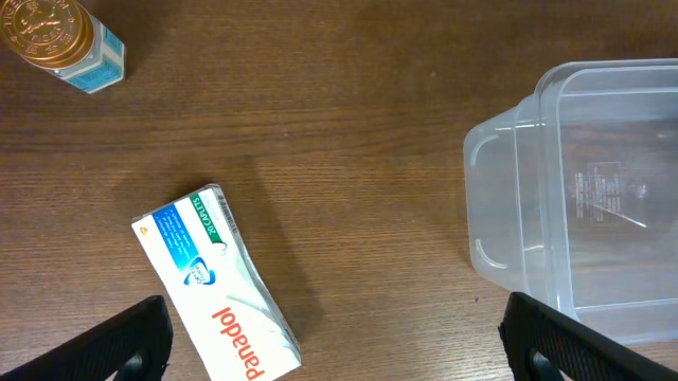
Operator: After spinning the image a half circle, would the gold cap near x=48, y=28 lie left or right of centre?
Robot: right
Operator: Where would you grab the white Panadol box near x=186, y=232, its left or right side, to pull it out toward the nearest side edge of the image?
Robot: left
